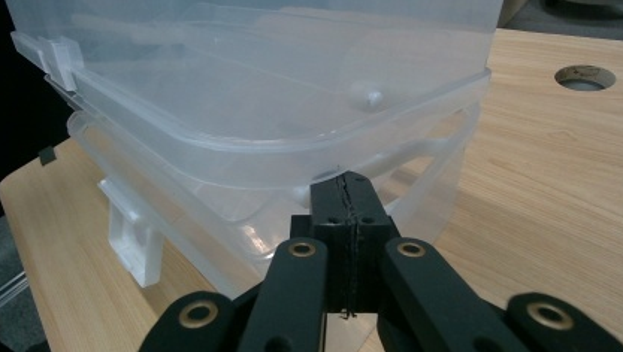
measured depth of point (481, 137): 0.309 metres
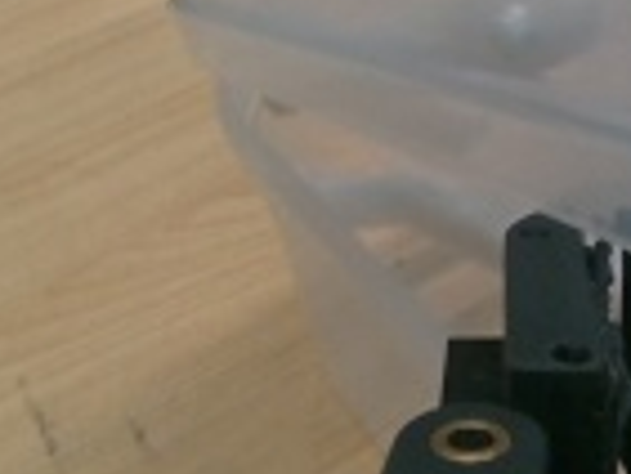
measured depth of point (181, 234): 0.323 metres
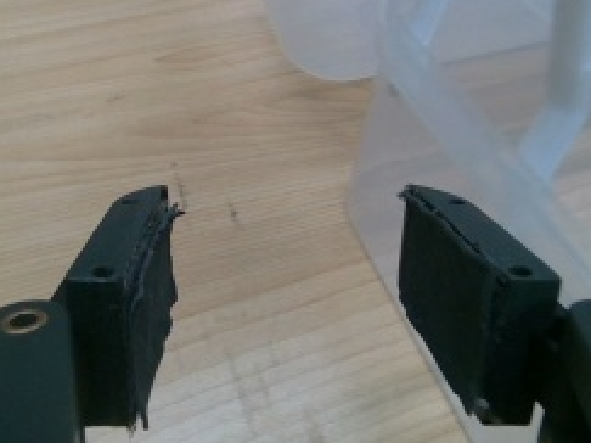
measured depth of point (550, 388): 0.077 metres
